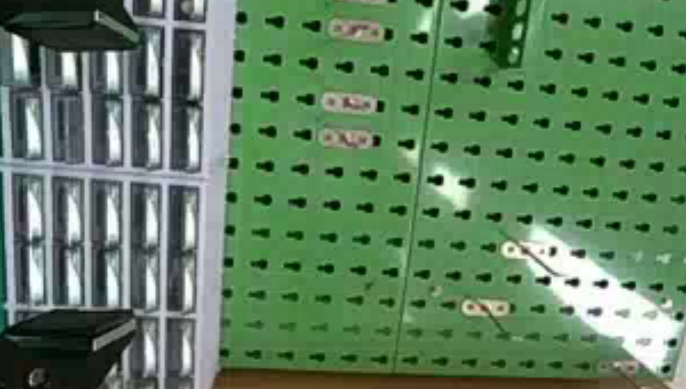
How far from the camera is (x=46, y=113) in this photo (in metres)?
0.572

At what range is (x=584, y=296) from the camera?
2.898ft

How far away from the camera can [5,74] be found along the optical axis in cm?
54.5

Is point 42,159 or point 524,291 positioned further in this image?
point 524,291

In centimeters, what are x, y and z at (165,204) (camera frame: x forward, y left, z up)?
(60.4, 21.5, -1.2)

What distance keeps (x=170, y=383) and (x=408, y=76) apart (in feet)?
1.849

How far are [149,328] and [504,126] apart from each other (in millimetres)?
602

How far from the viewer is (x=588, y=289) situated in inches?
34.69

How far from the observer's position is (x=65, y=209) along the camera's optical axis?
597 millimetres

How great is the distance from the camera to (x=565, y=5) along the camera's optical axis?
755mm

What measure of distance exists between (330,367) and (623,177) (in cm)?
60.5

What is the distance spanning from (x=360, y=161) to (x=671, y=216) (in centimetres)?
56.4

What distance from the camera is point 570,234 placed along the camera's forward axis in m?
0.851

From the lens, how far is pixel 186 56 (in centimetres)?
57.9

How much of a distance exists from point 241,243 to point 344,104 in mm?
282

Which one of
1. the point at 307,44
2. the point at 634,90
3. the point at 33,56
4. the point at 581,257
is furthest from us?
the point at 581,257

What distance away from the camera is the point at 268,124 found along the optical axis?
0.770m

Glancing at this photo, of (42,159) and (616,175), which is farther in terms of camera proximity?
(616,175)

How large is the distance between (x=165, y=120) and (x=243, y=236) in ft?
0.926

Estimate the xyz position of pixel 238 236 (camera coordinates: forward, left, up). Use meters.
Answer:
(0.812, 0.169, -0.069)

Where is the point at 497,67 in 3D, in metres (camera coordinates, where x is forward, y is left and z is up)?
(0.770, -0.245, 0.201)

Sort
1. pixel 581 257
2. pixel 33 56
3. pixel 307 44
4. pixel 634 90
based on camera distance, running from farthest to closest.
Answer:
1. pixel 581 257
2. pixel 634 90
3. pixel 307 44
4. pixel 33 56

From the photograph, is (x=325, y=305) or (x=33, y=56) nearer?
(x=33, y=56)
